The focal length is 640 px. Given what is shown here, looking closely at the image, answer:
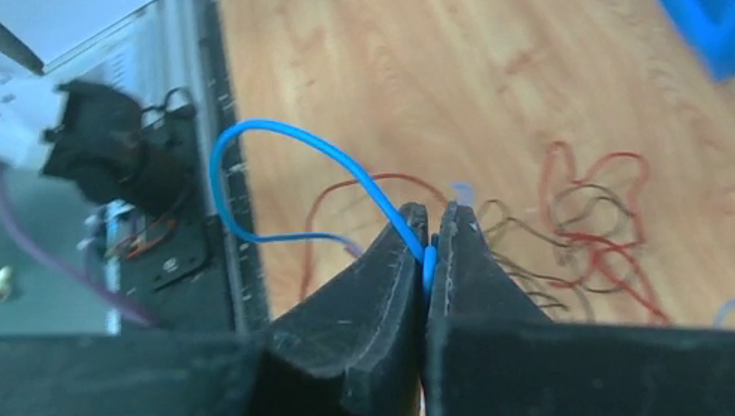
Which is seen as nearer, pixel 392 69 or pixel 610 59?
pixel 610 59

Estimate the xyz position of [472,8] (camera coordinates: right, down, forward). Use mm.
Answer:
(101, -191, 593)

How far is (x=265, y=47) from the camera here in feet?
2.341

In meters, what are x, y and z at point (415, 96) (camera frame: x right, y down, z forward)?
(0.045, -0.103, 0.585)

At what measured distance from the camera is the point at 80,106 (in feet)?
1.845

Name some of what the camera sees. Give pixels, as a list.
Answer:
- blue cable (298, 133)

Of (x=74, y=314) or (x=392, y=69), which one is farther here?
(x=74, y=314)

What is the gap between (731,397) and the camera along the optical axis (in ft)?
0.098

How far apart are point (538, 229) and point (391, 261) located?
39.4 centimetres

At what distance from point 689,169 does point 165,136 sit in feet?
1.729

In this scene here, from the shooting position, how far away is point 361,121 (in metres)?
0.604

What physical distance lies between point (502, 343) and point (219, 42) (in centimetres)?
77.3

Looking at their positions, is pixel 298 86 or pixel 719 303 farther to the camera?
pixel 298 86

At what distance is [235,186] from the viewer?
0.652m

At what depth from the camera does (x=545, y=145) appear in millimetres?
502

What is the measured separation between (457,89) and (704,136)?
0.215 m

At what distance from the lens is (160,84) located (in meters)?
0.767

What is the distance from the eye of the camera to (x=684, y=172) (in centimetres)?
43.9
